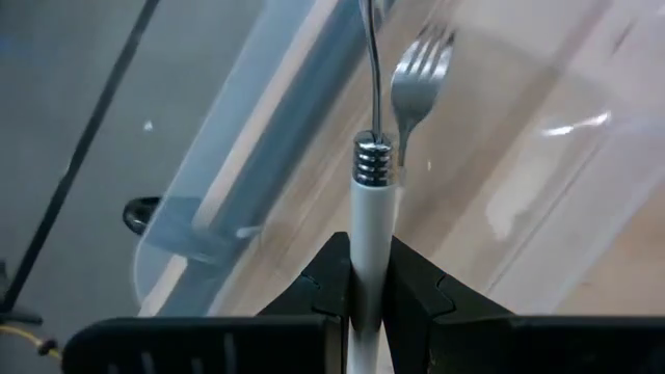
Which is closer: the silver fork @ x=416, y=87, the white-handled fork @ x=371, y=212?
white-handled fork

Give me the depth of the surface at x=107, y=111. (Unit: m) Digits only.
1.5

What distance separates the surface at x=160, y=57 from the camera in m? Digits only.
1.4

